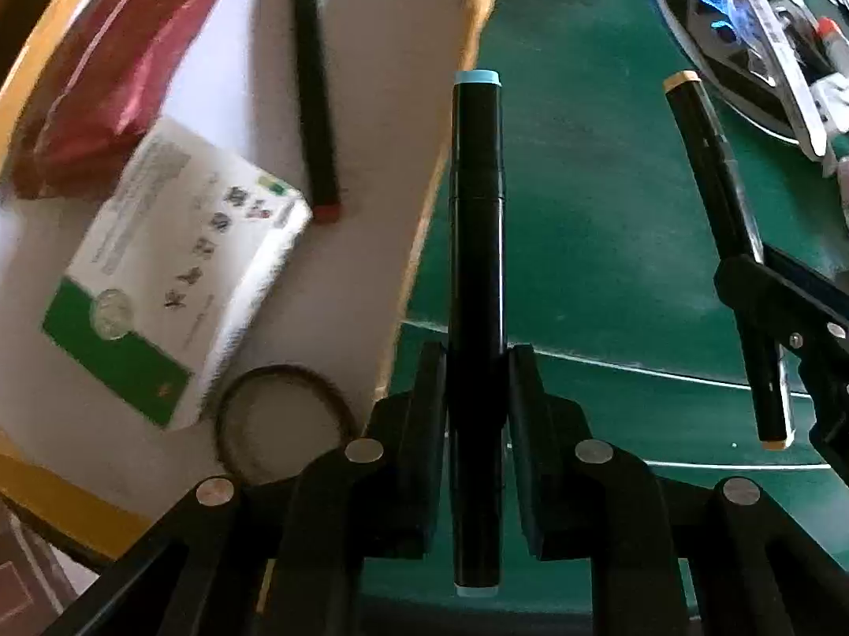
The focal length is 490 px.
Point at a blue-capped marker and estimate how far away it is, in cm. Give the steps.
Pixel: (478, 283)
Edge pixels: (448, 329), (504, 329)
Apparent size = 504 - 448 = 56 px
True size ≈ 1.3 cm
Distance = focal length × true size / apparent size = 490 × 1.3 / 56 = 11.4 cm
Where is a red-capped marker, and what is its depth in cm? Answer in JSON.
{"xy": [314, 86], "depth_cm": 21.4}
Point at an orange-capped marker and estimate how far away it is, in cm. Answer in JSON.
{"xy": [716, 220], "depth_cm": 16.4}
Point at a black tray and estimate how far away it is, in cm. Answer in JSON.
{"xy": [724, 46], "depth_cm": 30.3}
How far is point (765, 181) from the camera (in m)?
0.28
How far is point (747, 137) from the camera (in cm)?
28.9
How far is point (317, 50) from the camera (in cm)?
21.8
